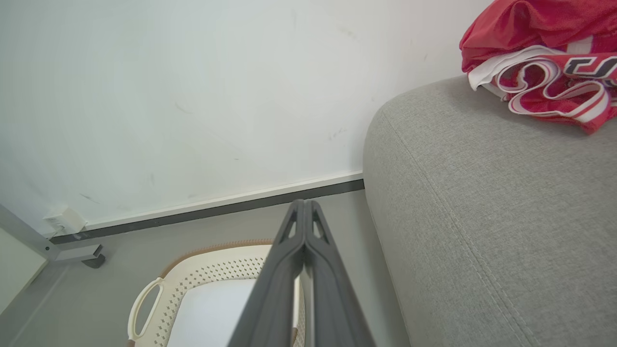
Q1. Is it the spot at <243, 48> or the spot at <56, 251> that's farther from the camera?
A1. The spot at <56, 251>.

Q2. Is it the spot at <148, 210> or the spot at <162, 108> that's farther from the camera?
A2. The spot at <148, 210>.

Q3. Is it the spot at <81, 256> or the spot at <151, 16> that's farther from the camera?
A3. The spot at <81, 256>.

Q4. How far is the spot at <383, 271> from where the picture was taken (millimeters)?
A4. About 537 millimetres.

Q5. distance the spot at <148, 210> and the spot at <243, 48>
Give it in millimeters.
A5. About 641 millimetres.

